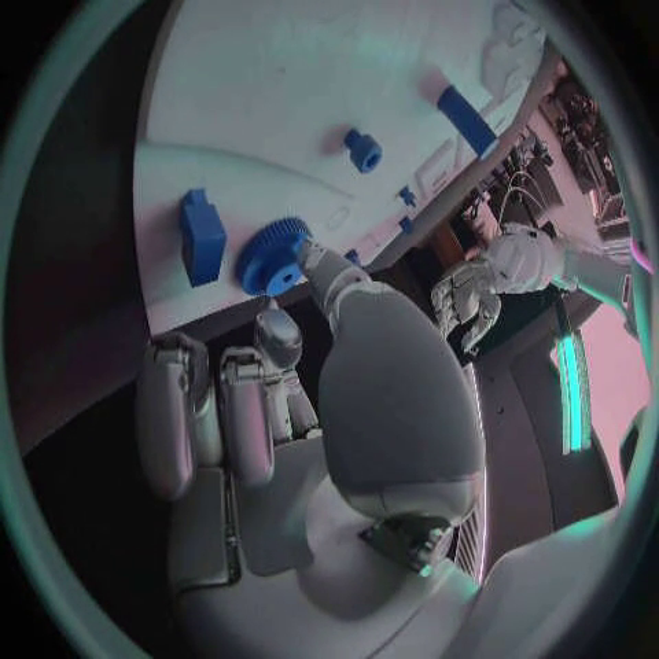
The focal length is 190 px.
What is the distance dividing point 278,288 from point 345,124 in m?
0.097

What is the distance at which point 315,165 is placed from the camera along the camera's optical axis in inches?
2.95

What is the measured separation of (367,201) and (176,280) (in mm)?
163

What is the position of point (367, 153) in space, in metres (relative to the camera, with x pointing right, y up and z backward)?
(0.019, 0.061, -0.065)

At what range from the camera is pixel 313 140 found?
0.063m

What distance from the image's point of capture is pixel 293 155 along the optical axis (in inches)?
2.49

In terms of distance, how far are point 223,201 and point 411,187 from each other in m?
0.214

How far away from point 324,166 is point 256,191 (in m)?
0.035

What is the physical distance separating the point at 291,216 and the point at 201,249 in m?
0.074

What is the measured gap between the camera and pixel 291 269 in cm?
12.5

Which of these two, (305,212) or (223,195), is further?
(305,212)

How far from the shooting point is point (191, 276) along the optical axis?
0.062 m

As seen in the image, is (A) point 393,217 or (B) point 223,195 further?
(A) point 393,217

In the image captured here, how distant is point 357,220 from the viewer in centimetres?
18.2

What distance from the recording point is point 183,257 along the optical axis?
0.067 m

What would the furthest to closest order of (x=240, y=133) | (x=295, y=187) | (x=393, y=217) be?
1. (x=393, y=217)
2. (x=295, y=187)
3. (x=240, y=133)

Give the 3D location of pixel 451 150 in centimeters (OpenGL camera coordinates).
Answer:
(13.8, 15.7, -13.7)

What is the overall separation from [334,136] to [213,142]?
5.3 centimetres

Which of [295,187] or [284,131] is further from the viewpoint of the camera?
[295,187]

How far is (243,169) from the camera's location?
0.206ft

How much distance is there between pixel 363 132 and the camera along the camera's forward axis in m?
0.075

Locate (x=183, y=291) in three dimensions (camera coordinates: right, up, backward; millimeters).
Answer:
(-88, 19, -96)

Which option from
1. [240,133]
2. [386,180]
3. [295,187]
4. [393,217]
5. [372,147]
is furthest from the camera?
[393,217]
